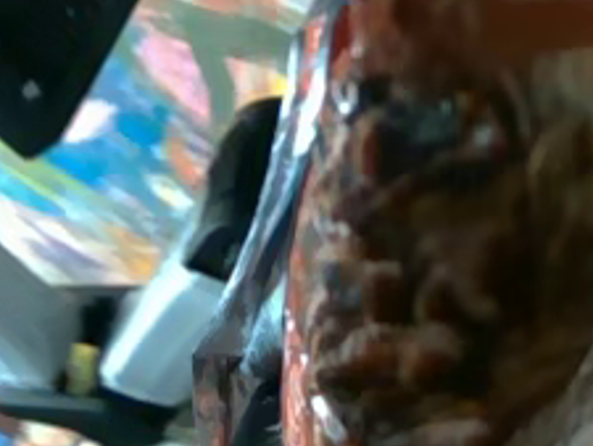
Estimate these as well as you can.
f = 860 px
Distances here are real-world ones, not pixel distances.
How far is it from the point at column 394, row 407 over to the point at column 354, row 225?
14 millimetres.

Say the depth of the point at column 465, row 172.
63 millimetres.

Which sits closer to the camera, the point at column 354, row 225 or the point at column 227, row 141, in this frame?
The point at column 354, row 225.

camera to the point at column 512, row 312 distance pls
67 millimetres.

